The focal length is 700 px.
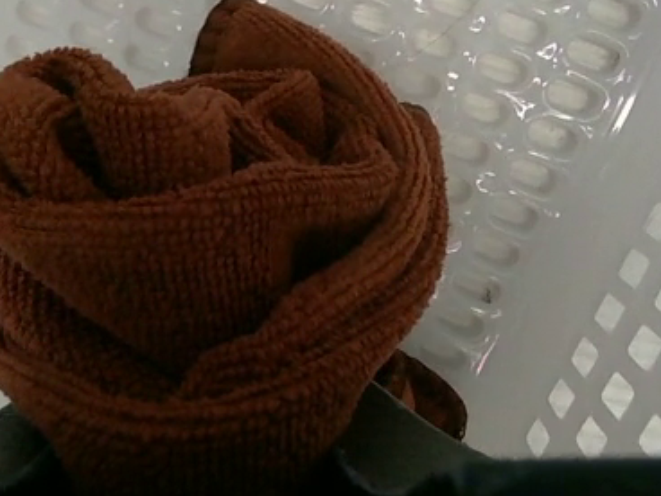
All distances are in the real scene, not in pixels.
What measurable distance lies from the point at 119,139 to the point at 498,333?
0.390 ft

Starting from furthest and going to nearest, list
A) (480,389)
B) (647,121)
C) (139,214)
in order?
(480,389) > (647,121) > (139,214)

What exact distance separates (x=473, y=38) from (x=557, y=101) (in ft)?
0.075

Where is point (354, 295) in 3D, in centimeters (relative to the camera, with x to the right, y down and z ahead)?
(0.3, 0.6, 8.6)

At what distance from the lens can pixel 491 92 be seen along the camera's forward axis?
0.156 meters

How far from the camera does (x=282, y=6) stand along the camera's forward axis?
0.158 metres

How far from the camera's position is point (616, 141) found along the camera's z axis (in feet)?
0.512

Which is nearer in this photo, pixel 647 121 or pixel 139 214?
pixel 139 214

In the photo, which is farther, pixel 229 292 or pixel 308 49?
pixel 308 49

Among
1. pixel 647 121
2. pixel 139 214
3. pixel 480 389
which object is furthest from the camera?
pixel 480 389

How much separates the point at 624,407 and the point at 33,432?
0.350ft

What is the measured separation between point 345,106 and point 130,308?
4.9 cm

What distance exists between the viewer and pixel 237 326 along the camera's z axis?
8.0 centimetres

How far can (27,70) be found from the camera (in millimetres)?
83

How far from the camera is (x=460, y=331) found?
0.173 m

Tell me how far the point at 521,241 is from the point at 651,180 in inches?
1.17

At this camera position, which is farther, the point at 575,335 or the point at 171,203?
the point at 575,335

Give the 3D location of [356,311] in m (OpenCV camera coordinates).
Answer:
(0.003, 0.008, 0.087)

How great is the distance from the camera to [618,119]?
0.507 feet

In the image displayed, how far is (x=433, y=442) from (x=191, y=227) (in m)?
0.035

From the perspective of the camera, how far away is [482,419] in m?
0.178

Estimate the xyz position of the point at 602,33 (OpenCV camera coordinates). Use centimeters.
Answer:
(5.7, -4.5, 15.0)

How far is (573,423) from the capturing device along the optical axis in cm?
15.1
